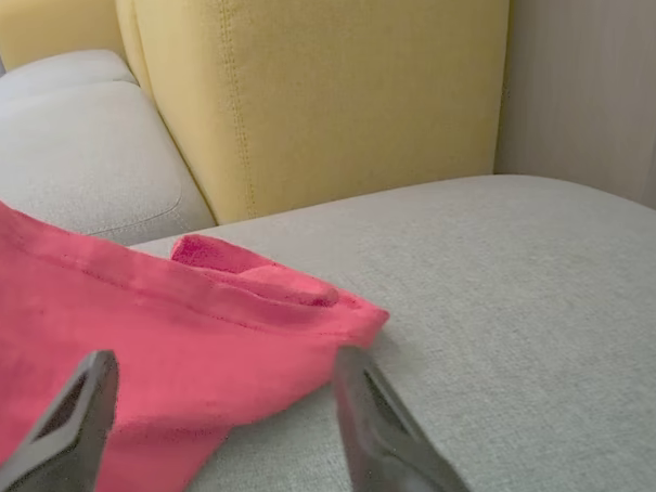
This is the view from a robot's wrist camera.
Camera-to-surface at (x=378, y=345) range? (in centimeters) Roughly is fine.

27

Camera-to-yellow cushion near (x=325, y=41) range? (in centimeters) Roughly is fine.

52

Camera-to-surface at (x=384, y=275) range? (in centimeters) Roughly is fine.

33

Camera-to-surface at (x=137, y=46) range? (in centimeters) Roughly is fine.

153

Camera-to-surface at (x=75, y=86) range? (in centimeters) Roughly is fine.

144

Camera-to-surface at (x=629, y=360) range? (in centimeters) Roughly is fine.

26

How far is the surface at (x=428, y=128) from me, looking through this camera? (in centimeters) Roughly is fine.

60

